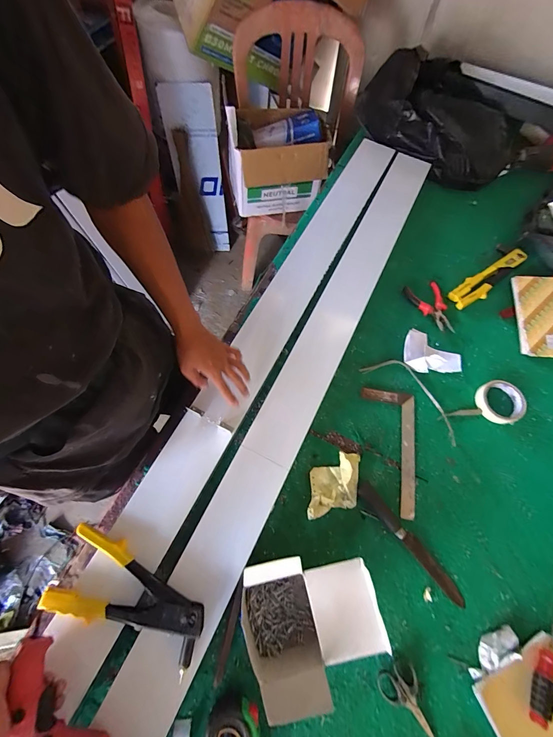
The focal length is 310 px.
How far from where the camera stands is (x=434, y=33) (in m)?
1.090

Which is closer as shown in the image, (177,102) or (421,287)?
(421,287)

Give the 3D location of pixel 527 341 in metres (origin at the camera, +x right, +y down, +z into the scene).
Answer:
(0.586, -0.064, 0.727)

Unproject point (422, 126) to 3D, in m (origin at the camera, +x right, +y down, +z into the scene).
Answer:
(0.406, -0.673, 0.864)

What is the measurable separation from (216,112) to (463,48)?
0.888 meters

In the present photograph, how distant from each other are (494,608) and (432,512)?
0.558 feet

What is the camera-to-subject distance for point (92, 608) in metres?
0.481

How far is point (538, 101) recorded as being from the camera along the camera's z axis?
0.967 m

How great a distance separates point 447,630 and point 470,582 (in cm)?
8.8

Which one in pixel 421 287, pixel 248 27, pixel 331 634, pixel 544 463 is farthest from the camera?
pixel 248 27

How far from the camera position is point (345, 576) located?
46.6 centimetres

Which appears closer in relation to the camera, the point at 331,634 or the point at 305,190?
the point at 331,634

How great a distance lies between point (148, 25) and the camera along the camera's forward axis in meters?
1.012

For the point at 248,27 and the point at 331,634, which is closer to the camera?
the point at 331,634

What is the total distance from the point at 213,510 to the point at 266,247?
138.8cm

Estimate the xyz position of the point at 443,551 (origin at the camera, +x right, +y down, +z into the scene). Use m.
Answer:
(0.309, 0.337, 0.574)

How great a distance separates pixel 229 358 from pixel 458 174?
0.886m

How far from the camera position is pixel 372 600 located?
1.466 feet

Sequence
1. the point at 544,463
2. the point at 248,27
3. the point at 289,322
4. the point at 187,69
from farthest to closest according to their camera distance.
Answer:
the point at 289,322 → the point at 187,69 → the point at 248,27 → the point at 544,463

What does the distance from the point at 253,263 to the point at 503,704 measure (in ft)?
4.696

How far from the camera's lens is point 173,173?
4.471ft

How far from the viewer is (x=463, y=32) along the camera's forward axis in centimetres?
104.3

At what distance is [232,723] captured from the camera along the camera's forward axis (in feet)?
1.478
